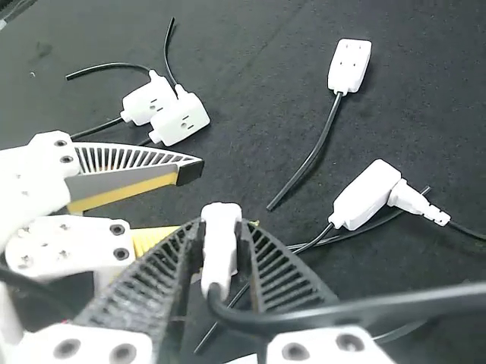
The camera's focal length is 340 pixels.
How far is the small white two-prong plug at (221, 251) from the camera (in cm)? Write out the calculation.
True span ≈ 1.1 cm
Edge pixels: (203, 251), (236, 251)
Span in the image = 236 − 203 = 33 px
Distance from the camera = focal length × true span ÷ span in the image = 340 × 1.1 ÷ 33 = 11.3 cm
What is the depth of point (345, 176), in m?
0.26
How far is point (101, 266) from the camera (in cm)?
11.2
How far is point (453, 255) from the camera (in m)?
0.22
